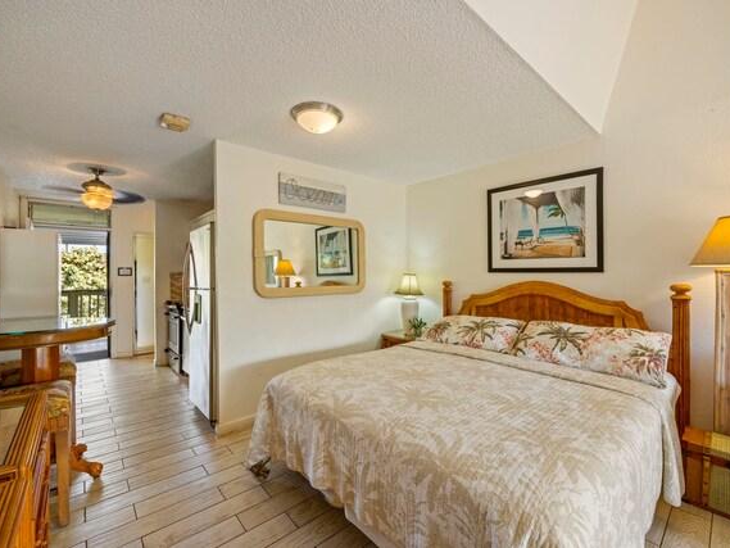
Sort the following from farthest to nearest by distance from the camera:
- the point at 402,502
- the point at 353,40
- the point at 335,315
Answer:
1. the point at 335,315
2. the point at 353,40
3. the point at 402,502

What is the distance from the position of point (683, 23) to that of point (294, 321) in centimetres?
347

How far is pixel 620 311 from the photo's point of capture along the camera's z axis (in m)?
2.35

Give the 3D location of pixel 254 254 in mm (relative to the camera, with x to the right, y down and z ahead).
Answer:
(-914, -161, 2820)

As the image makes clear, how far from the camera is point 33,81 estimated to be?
6.07ft

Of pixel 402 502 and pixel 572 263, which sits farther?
pixel 572 263

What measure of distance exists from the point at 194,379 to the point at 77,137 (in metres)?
2.15

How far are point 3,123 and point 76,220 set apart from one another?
9.89ft

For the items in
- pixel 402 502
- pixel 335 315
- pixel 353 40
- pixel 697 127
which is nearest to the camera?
pixel 402 502

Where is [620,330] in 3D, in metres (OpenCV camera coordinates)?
(1.65, 0.36, 2.11)

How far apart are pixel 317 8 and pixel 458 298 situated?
9.04ft

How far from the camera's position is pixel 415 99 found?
79.8 inches

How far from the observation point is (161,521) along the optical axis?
1.77 m

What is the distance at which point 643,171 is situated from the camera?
7.55ft

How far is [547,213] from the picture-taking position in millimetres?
2765

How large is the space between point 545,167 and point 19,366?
4.26 m

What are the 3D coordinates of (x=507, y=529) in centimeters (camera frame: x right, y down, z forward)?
(40, 71, 92)

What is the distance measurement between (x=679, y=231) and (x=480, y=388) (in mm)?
1755

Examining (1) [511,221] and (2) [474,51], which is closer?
(2) [474,51]

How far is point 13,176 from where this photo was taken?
3621 mm

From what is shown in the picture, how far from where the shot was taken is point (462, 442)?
47.9 inches

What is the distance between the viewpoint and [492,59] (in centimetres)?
164
